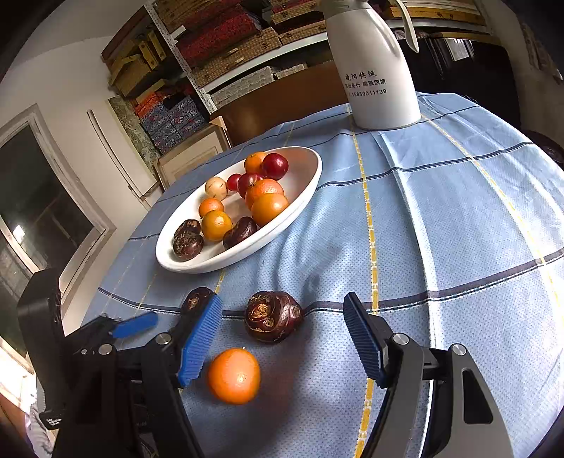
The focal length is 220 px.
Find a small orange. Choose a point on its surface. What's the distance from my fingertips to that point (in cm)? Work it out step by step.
Where the fingertips would meet: pixel (285, 299), depth ≈ 12.9 cm
Small orange: pixel (265, 186), depth ≈ 23.4 cm
Forward = object depth - fingertip depth = 23.4 - 12.9 = 10.5 cm
Right of the fingertips ≈ -2.1 cm
Down from the fingertips ≈ -9.5 cm
Total distance = √(forward² + right² + down²) = √(10.5² + (-2.1)² + (-9.5)²) = 14.3 cm
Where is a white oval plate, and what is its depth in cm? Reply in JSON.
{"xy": [300, 181], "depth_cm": 27.9}
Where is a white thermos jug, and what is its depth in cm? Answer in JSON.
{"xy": [371, 64], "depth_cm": 24.4}
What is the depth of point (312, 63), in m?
0.90
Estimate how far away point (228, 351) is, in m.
0.13
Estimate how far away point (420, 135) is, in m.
0.26
